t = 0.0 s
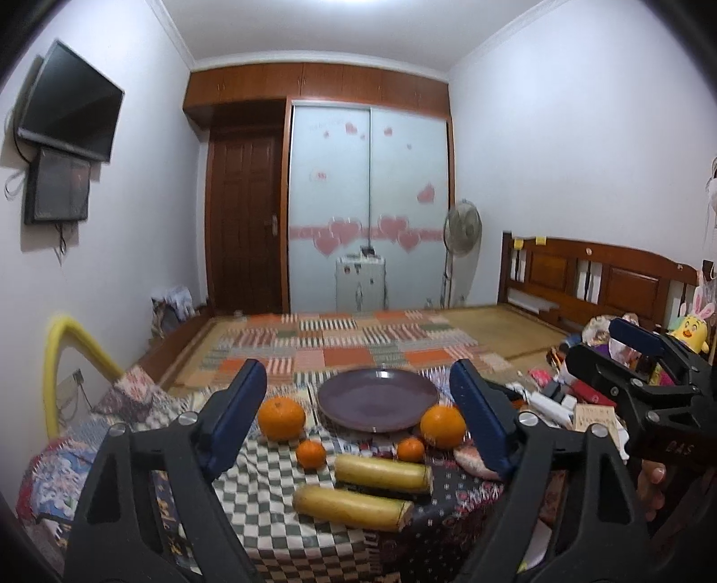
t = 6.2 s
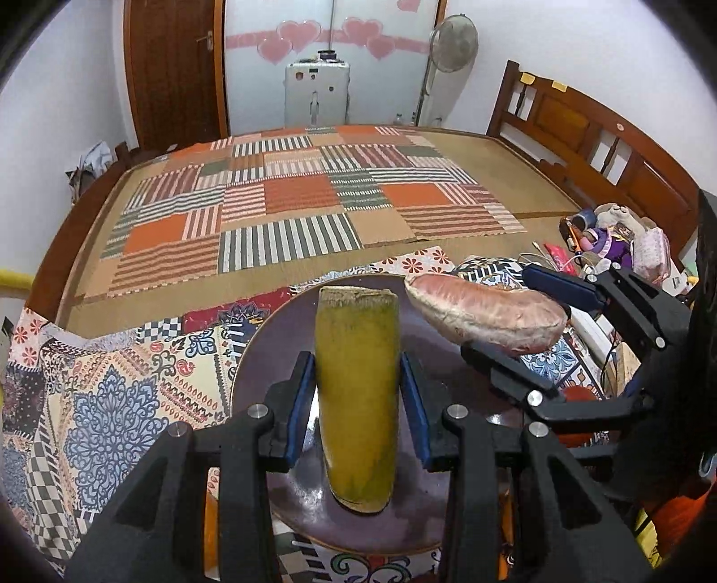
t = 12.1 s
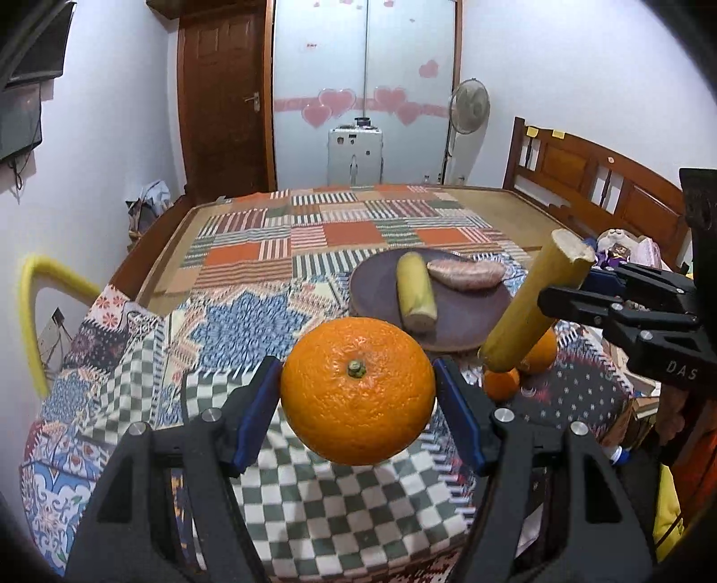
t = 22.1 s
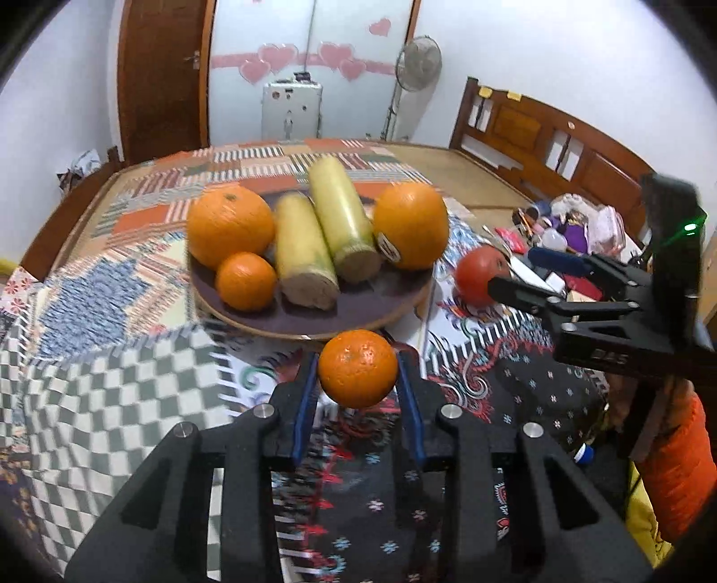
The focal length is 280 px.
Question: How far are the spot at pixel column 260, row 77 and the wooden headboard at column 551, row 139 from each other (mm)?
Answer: 1827

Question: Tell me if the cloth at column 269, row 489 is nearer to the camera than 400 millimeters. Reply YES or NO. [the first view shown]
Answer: YES

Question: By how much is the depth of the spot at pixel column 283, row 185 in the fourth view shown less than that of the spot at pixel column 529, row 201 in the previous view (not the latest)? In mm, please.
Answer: 654

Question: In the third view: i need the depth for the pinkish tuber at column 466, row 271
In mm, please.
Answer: 319

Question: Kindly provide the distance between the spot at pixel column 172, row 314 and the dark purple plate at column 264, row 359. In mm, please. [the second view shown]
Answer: 359

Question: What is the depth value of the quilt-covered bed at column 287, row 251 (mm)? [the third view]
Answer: 792

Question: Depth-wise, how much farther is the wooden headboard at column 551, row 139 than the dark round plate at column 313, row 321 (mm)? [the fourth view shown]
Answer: 755

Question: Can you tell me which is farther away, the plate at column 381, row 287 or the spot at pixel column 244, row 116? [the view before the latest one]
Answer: spot at pixel column 244, row 116

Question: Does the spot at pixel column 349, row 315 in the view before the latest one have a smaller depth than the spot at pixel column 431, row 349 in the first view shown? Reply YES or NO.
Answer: YES

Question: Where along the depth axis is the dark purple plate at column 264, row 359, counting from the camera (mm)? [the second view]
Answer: 165

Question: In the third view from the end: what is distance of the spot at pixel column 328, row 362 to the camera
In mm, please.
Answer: 106

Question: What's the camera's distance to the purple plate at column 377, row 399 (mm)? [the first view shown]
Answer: 423

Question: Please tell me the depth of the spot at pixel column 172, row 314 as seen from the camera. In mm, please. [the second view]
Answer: 403

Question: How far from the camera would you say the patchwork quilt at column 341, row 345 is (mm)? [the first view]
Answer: 1126

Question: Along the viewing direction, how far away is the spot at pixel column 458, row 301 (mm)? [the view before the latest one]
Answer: 317

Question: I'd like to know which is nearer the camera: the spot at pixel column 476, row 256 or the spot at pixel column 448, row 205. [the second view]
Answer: spot at pixel column 476, row 256

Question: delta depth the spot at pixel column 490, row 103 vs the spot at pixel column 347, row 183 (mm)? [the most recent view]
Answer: 942

